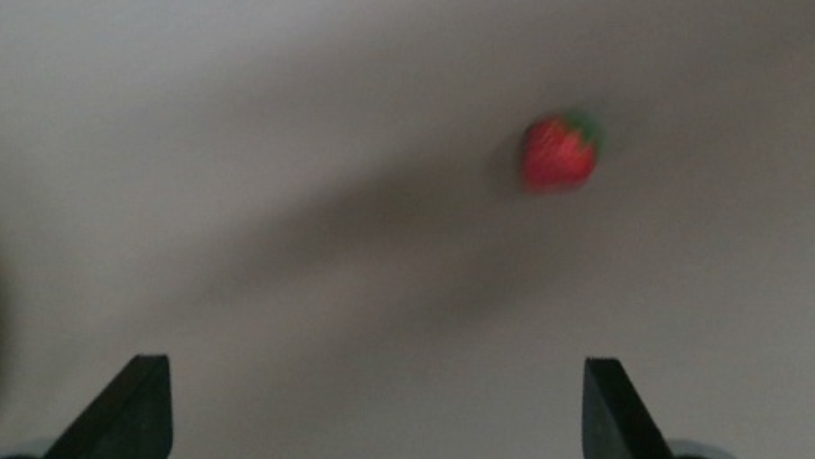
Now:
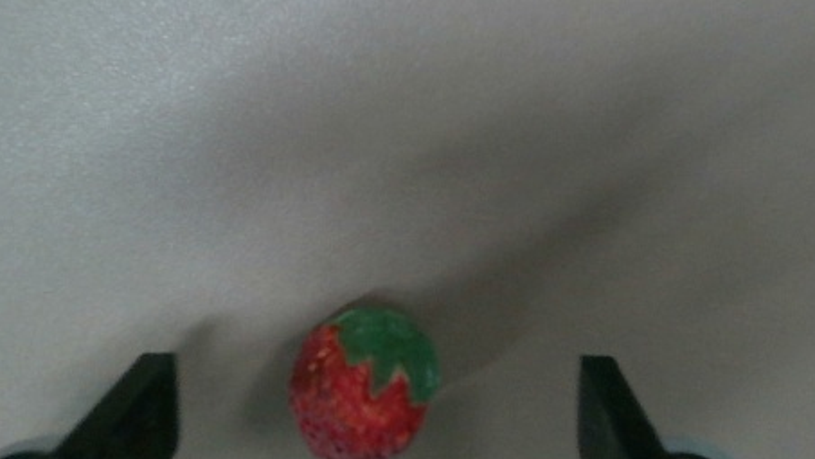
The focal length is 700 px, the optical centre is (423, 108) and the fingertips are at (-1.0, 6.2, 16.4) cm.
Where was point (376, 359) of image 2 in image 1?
[584, 129]
